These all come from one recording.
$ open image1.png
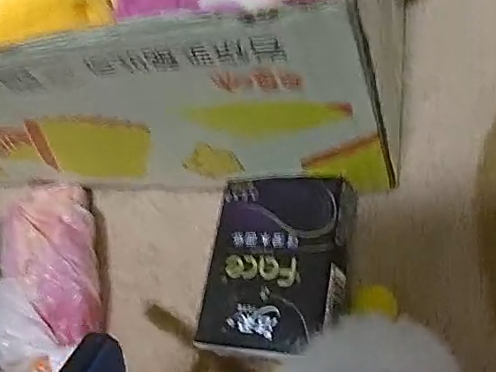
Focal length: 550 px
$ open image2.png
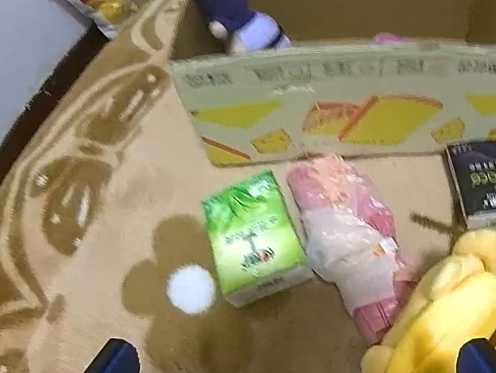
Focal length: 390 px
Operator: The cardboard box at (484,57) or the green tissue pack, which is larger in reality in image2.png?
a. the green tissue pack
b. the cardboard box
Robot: b. the cardboard box
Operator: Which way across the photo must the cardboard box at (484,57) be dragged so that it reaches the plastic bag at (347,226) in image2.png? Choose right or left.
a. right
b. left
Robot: b. left
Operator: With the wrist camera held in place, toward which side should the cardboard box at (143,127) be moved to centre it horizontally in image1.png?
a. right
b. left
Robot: a. right
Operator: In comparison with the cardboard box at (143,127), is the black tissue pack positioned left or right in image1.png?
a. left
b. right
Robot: b. right
